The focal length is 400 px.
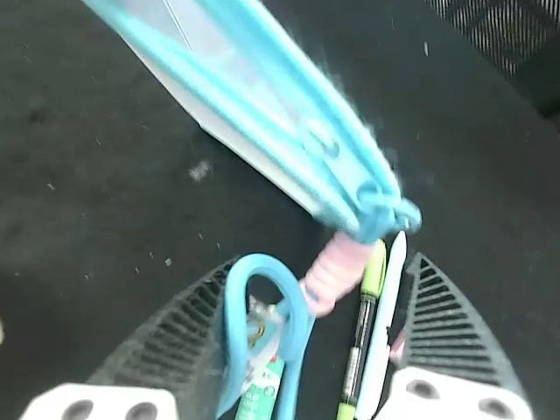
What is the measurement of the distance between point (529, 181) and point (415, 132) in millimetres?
114

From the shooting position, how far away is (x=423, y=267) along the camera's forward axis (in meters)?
0.116

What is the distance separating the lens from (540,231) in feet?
1.119

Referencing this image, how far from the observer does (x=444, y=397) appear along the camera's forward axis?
0.239 feet

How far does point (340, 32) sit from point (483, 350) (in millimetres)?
352

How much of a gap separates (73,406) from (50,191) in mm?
225

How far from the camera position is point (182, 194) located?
0.283 metres

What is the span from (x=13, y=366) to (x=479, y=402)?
0.244 m

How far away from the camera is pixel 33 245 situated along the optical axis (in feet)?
0.816

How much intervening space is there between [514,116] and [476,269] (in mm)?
172

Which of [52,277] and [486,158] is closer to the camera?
[52,277]

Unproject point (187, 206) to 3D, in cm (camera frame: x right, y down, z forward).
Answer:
(-6.1, 0.2, 28.0)

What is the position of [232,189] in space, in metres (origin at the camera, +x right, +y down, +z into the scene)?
(-0.031, -0.011, 0.293)

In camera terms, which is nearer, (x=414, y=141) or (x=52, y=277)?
(x=52, y=277)

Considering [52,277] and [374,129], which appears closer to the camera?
[52,277]

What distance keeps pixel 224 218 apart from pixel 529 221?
262mm

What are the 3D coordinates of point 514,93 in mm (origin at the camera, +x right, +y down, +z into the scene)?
(239, -112, 399)

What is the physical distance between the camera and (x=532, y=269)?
325 mm

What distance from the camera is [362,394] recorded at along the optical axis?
9.87 inches

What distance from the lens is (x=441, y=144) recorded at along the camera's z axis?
0.353 metres

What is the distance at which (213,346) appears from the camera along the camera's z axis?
0.099m
